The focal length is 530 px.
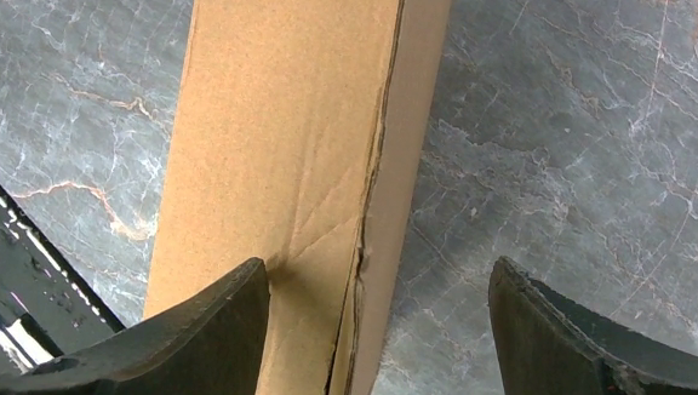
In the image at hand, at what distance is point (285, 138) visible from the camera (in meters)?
0.150

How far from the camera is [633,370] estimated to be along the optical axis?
6.8 cm

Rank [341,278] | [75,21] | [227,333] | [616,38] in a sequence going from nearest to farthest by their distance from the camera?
[227,333] → [341,278] → [616,38] → [75,21]

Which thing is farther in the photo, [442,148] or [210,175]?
[442,148]

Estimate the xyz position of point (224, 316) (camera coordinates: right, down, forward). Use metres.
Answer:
(-0.025, 0.024, 0.107)

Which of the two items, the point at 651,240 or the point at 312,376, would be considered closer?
the point at 312,376

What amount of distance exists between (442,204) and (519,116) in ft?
0.230

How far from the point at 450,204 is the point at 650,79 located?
139 mm

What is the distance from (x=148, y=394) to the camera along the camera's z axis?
0.243 feet

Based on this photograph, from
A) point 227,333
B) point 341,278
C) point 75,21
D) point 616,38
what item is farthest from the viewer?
point 75,21

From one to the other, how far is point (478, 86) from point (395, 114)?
0.171m

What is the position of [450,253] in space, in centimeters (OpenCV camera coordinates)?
(6.3, 3.5, 32.3)

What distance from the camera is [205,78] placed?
0.153 m

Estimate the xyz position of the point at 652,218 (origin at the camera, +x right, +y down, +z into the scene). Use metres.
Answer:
(0.183, 0.013, 0.303)

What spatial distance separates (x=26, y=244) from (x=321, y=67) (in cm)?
31.2

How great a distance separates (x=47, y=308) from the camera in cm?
36.7

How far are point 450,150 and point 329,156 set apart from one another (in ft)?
0.611

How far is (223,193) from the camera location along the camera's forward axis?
15.3cm

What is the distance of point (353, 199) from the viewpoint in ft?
0.480

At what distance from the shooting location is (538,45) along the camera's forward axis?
30.8 cm

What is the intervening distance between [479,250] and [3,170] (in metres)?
0.321

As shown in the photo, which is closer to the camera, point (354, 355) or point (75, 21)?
point (354, 355)

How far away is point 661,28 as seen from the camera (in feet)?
0.973
